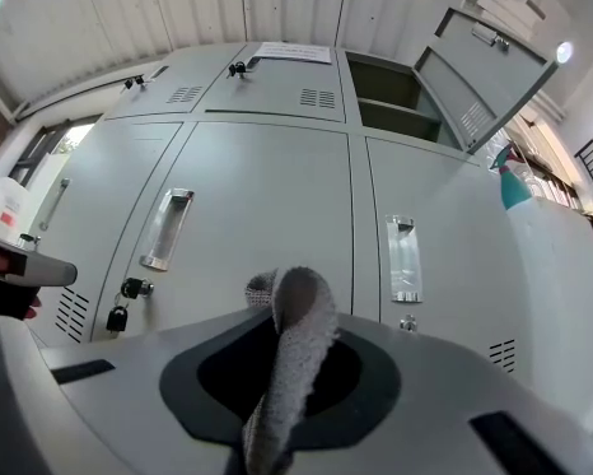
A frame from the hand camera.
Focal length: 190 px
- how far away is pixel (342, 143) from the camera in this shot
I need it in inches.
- About 10.6 inches from the camera.
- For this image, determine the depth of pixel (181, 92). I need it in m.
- It's roughly 0.309 metres from the lens.
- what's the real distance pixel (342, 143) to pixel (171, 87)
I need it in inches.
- roughly 16.8 inches
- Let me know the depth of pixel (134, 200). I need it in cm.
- Maybe 21.5 centimetres.
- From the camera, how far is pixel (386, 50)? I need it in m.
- 1.001 metres, roughly.
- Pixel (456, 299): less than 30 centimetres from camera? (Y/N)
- Y.
